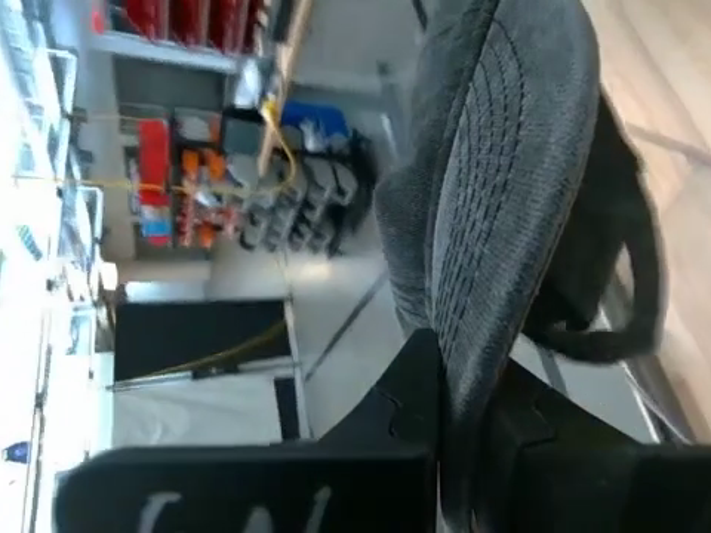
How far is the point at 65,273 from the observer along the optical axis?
4.957 m

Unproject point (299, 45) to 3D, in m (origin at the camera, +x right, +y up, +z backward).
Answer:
(-0.242, 0.989, -2.177)

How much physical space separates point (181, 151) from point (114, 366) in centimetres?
274.7

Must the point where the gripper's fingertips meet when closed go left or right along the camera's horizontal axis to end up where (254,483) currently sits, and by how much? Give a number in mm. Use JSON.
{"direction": "left", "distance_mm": 29}

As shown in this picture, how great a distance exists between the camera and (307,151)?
3.379 m

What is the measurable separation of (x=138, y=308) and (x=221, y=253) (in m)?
1.080

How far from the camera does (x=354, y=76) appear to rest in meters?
3.446

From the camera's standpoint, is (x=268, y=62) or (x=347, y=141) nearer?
(x=268, y=62)

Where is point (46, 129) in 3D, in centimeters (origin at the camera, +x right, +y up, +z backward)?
(-305.1, 136.2, -507.5)

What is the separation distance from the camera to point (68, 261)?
4.994 meters

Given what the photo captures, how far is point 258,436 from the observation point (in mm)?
4714

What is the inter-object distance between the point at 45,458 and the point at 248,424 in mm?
1650

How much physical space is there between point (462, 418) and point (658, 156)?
444mm

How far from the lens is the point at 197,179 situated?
114.03 inches

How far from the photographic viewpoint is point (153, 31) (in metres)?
5.172

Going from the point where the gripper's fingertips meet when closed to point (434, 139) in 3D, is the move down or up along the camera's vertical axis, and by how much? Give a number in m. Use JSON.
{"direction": "up", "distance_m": 0.053}

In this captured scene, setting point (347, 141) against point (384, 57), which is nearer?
point (384, 57)

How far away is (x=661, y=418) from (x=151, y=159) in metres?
2.873

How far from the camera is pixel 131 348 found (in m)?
4.858

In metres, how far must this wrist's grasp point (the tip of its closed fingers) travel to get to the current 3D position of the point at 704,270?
0.380

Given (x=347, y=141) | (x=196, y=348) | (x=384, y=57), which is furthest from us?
(x=196, y=348)

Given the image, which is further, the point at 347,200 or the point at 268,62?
the point at 347,200

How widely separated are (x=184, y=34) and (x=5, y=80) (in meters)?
1.691

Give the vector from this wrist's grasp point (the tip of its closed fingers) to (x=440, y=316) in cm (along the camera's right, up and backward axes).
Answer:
(-0.4, 1.0, 1.1)

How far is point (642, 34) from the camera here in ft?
1.400

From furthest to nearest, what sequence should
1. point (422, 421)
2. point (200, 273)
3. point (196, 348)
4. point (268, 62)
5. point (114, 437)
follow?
point (200, 273) → point (196, 348) → point (114, 437) → point (268, 62) → point (422, 421)

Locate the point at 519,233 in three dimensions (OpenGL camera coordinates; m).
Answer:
(0.027, 0.005, -0.075)
